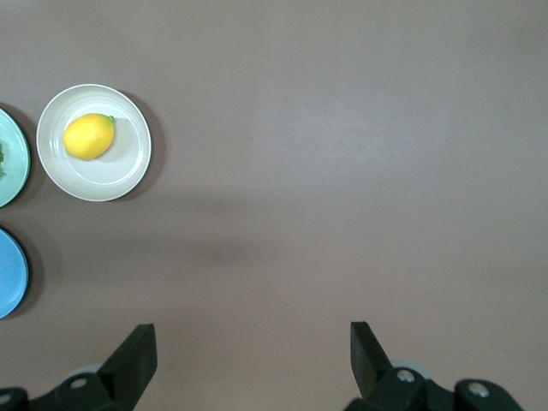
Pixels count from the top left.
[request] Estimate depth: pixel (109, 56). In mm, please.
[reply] About 560 mm
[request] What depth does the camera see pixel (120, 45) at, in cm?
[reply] About 55.7 cm
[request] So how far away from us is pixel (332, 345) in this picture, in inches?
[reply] About 24.5 in
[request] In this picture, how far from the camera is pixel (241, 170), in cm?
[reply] About 58.3 cm
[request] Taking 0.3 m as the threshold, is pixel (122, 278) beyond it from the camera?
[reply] Yes
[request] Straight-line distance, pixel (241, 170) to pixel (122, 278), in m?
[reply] About 0.301 m
